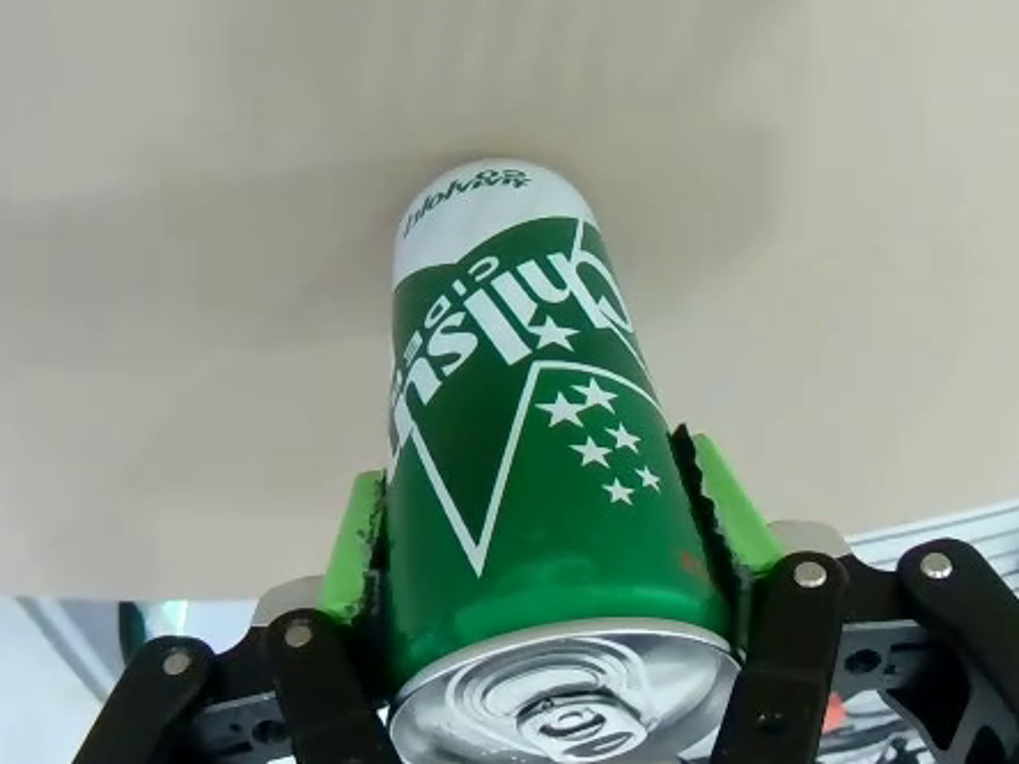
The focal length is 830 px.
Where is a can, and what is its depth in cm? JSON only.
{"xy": [554, 604], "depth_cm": 9.9}
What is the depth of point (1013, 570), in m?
0.570
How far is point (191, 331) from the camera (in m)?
0.229
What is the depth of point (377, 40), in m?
0.185
